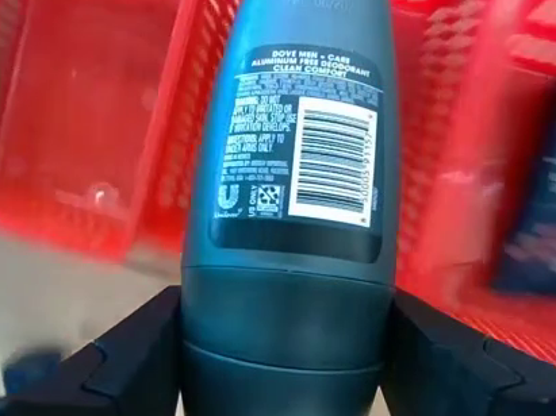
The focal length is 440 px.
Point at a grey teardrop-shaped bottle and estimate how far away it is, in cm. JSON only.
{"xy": [288, 262], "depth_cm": 7.8}
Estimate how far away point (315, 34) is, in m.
0.084
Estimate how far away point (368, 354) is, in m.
0.084
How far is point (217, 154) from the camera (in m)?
0.087
